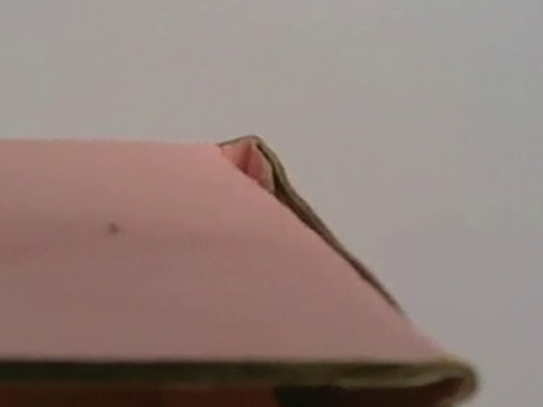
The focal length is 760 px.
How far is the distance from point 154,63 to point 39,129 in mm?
74

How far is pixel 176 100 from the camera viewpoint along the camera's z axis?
420mm

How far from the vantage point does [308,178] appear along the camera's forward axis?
17.53 inches

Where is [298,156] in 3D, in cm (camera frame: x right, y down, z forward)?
(1.5, -2.6, 44.0)

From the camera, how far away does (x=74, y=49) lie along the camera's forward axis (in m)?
0.41

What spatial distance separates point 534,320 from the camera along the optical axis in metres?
0.50

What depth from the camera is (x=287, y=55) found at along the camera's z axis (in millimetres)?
418

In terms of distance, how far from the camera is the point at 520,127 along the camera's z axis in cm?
44.6

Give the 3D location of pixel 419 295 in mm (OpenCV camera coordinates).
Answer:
(92, 58, 480)

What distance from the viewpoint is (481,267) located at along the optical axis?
0.48 meters

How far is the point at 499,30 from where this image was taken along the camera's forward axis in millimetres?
425

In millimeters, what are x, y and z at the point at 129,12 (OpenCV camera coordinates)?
(-74, -98, 401)

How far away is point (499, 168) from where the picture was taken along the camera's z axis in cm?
45.4
